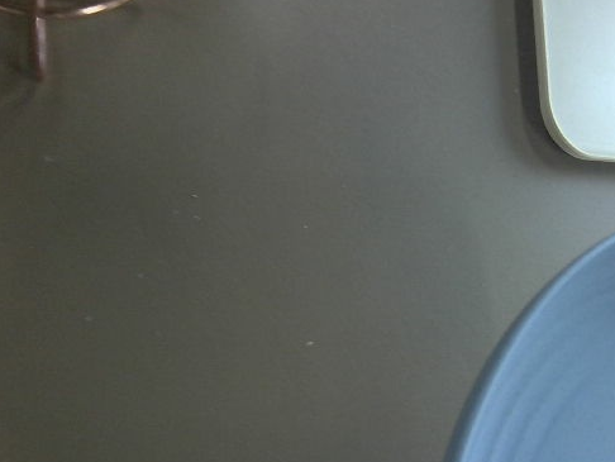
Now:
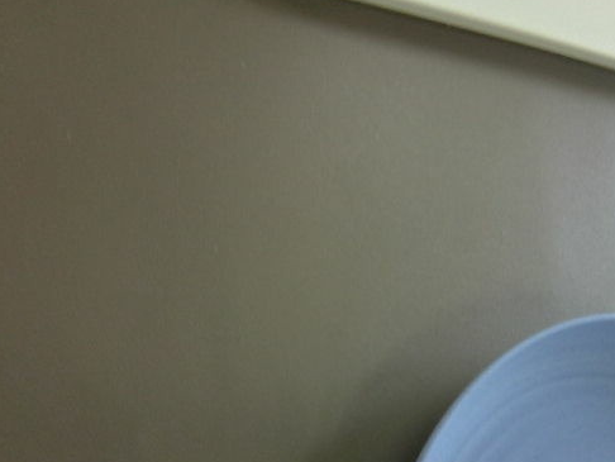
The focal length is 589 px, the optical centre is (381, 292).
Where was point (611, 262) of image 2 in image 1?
out of view
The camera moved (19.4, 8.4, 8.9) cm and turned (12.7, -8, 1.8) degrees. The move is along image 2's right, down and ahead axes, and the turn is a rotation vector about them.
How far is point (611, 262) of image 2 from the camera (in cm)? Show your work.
In image 1: out of view, so can't triangulate
Depth ≈ 30.3 cm
